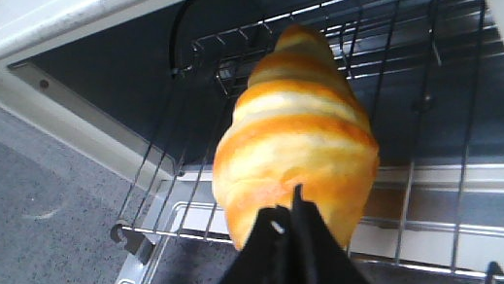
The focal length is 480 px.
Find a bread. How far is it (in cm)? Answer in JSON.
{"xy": [296, 132], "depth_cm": 19.4}
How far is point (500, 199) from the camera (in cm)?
21.7
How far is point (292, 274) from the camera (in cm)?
9.8
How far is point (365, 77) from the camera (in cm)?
33.0
